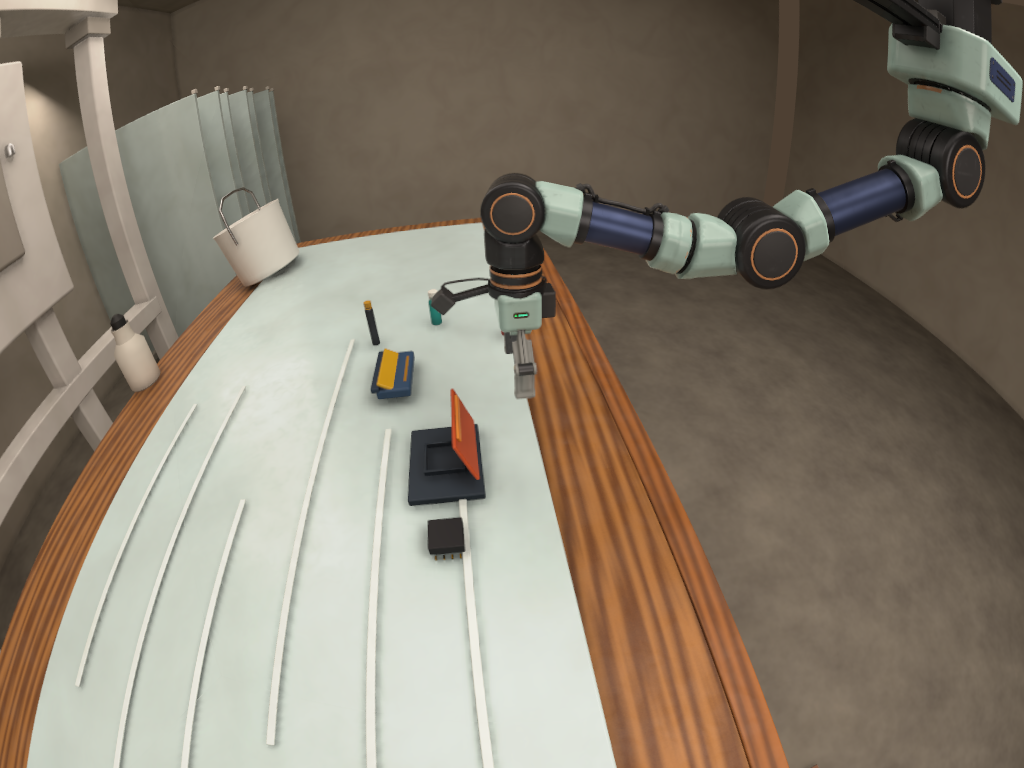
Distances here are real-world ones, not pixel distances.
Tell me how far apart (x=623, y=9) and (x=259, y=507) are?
5.083 meters

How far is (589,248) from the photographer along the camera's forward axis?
3979mm

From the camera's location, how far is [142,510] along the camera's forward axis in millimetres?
591

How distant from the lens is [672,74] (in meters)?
3.648

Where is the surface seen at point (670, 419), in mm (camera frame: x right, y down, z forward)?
(784, 176, 2029)

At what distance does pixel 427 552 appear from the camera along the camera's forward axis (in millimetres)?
567

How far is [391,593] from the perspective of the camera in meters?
0.514

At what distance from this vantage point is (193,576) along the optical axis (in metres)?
0.502

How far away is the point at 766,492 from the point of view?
161.8cm

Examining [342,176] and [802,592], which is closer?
[802,592]

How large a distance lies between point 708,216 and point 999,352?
4.156m

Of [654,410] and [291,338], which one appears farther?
[654,410]

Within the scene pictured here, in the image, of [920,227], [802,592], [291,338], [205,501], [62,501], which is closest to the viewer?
[205,501]

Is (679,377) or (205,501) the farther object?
(679,377)

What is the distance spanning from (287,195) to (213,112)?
4.779ft

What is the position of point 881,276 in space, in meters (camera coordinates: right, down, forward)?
(3.910, -1.138, 3.277)

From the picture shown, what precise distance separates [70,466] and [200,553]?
2.735 meters

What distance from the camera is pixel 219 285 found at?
251.1 centimetres

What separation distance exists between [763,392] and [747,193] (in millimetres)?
3815

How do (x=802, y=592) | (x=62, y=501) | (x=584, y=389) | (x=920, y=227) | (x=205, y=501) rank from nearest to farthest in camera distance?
1. (x=205, y=501)
2. (x=584, y=389)
3. (x=802, y=592)
4. (x=62, y=501)
5. (x=920, y=227)

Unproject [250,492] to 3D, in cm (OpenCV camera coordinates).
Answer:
(-46.1, 19.1, 64.7)

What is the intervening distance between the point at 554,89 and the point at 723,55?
2113 mm

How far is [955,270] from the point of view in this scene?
2.302 metres
